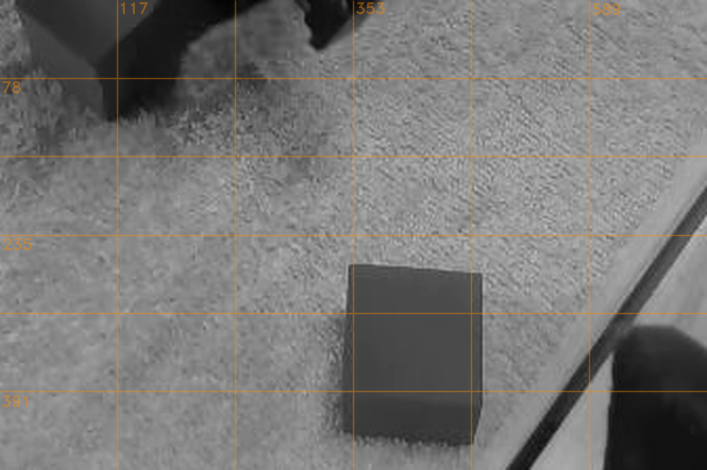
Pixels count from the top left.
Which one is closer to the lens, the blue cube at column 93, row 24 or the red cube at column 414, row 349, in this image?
The red cube.
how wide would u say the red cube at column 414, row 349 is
3.6 cm.
